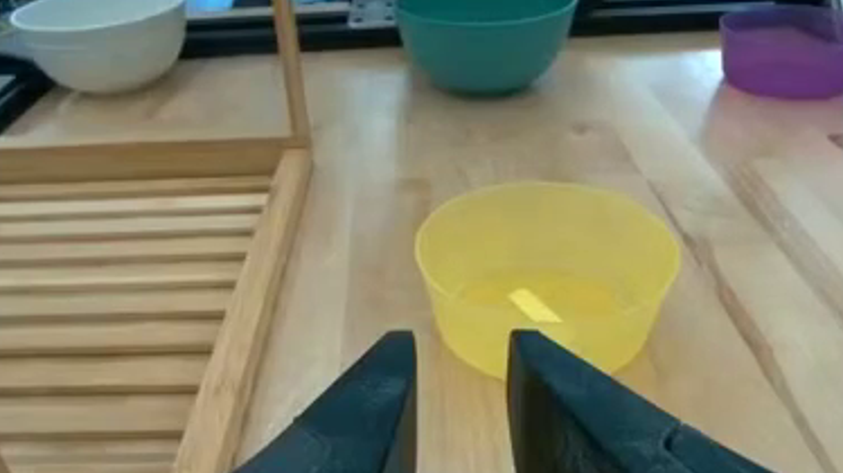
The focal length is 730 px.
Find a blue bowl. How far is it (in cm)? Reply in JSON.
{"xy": [467, 7], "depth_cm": 65.1}
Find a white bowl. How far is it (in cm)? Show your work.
Location: (102, 34)
Opposite edges: (29, 49), (183, 30)
Apparent size = √((183 − 29)² + (49 − 30)²) = 155 px
Real size ≈ 12.9 cm
Distance = focal length × real size / apparent size = 730 × 12.9 / 155 = 60.8 cm
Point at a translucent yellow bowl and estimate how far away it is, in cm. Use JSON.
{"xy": [546, 255], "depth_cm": 38.2}
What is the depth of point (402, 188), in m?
0.476
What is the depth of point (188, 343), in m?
0.343
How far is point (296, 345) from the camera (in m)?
0.344
